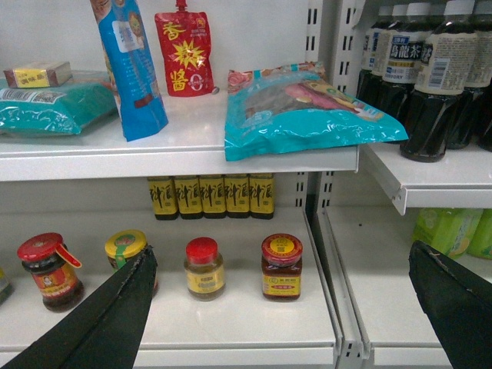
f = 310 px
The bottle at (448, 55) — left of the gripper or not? No.
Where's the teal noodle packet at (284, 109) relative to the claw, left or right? right
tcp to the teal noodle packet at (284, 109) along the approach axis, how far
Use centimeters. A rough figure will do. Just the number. 30
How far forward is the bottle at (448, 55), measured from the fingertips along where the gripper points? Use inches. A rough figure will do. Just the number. 14
